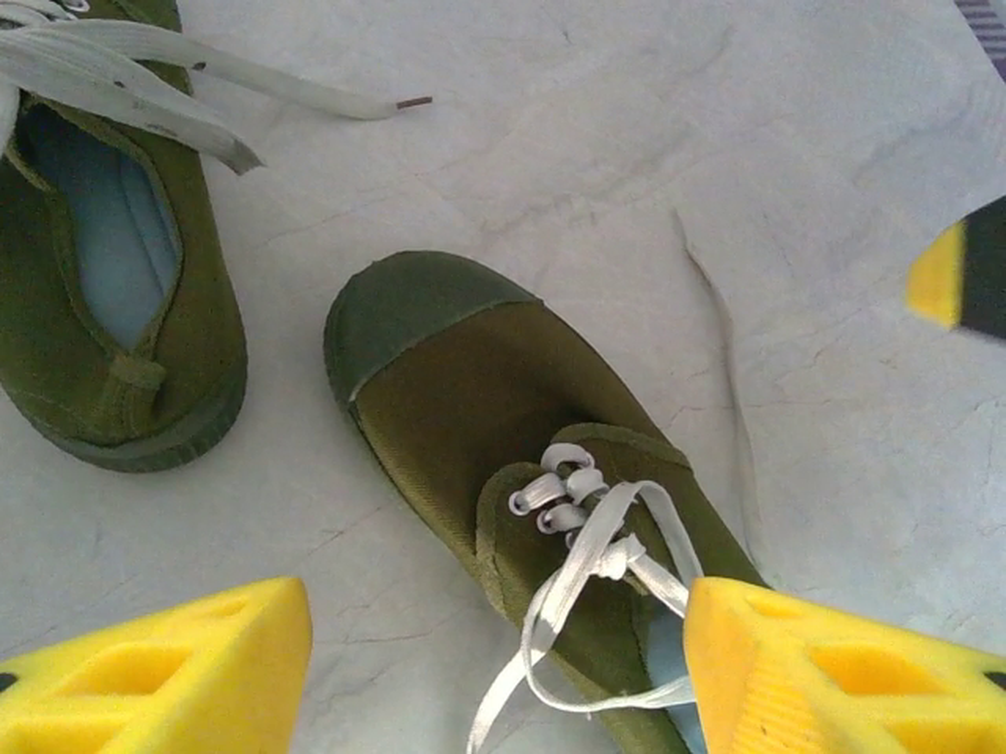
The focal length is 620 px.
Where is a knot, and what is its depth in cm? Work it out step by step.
Pixel: (626, 550)
Edge pixels: (602, 576), (635, 538)
Size in pixels = √((635 − 602)² + (576 − 538)²) = 50 px
Real size ≈ 1.6 cm
Depth = focal length × real size ÷ size in pixels = 620 × 1.6 ÷ 50 = 19.8 cm
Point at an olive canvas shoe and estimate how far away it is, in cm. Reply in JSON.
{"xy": [99, 121], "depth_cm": 18.9}
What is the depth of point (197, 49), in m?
0.233
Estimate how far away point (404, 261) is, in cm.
23.7
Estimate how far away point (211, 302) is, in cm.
19.8
